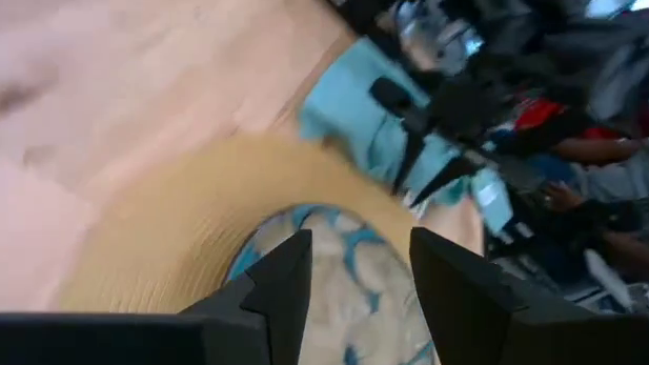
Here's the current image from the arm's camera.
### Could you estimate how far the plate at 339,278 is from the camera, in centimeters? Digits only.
31.0

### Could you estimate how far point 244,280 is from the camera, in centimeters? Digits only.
7.0

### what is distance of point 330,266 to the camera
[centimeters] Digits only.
30.9

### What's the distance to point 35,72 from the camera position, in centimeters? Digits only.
23.7

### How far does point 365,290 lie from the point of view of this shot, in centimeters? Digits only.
32.2

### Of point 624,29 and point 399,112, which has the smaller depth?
point 624,29

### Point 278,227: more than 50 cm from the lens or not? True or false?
False

